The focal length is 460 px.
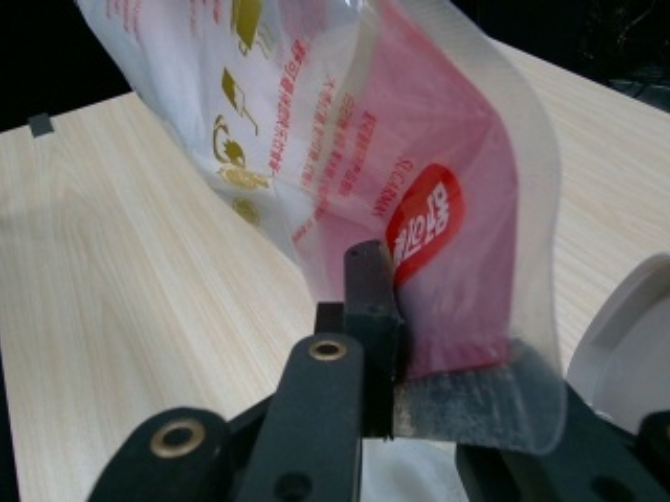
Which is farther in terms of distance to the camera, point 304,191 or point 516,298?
point 304,191

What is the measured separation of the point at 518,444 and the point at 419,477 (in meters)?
0.20

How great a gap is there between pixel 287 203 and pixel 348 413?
10.7cm

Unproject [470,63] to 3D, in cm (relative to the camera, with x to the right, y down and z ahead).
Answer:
(2.1, -2.8, 6.8)

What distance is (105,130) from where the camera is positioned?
0.49 metres

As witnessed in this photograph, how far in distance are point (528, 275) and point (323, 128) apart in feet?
0.24

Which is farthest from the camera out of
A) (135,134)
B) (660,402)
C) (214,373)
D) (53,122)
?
(53,122)

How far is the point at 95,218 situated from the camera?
0.39 meters

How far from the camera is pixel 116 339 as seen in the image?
0.30 meters

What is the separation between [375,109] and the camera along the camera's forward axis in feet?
0.30

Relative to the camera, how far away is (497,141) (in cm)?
6.6

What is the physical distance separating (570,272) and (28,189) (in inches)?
18.43

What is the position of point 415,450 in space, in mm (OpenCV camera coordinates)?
(43, 105, 237)

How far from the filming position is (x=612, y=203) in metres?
0.36

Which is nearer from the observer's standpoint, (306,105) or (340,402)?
(340,402)

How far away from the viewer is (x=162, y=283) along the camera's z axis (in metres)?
0.34

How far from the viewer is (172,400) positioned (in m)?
0.27

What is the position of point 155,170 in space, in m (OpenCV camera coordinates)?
(-0.167, -0.076, 0.433)

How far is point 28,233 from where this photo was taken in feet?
1.26

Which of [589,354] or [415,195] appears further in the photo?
[589,354]

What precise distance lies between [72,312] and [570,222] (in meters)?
0.37

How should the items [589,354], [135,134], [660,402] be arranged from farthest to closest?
[135,134] → [589,354] → [660,402]
